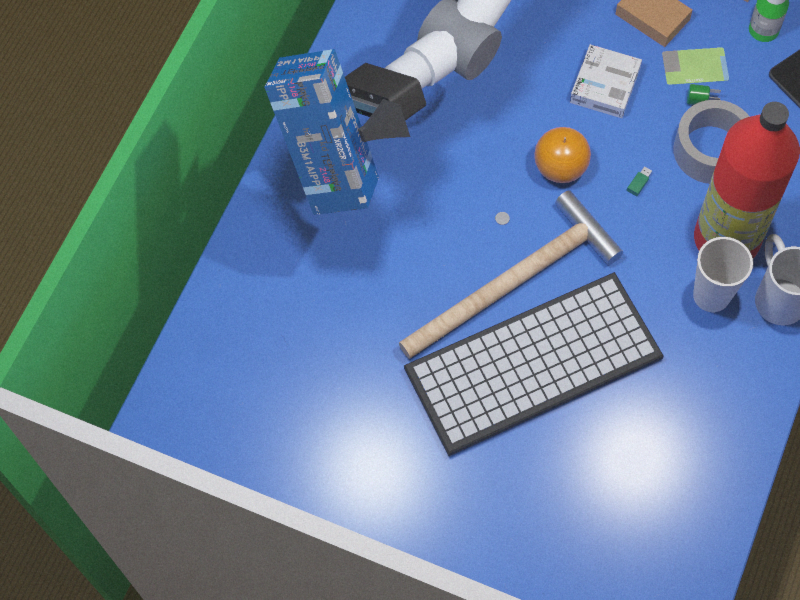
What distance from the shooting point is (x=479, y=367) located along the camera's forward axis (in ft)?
6.236

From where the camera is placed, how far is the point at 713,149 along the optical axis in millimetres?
2037

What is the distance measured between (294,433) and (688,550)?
0.501m

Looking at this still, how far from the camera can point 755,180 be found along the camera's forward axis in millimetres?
1755

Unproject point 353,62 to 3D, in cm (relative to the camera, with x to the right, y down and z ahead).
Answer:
(-6.5, -33.1, 210.7)

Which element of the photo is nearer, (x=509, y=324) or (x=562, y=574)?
(x=562, y=574)

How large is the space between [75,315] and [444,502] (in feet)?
1.723

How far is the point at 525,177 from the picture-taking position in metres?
2.026

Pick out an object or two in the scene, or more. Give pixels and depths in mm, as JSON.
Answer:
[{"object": "plug", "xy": [639, 181], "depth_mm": 2008}, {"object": "cup", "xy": [721, 268], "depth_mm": 1926}]

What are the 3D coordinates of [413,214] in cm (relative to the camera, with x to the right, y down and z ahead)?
(1.8, -11.4, 200.7)

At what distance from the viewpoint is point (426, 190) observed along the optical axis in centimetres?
202.2

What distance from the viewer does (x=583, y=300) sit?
1932 mm

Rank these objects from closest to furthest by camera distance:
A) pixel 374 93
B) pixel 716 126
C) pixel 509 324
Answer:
pixel 374 93, pixel 509 324, pixel 716 126

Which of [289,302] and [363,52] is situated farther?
[363,52]

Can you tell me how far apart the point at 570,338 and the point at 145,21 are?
1.484 m

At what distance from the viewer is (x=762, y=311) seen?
1.926 m

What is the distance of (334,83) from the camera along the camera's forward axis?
1748 millimetres

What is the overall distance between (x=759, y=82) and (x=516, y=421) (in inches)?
23.86
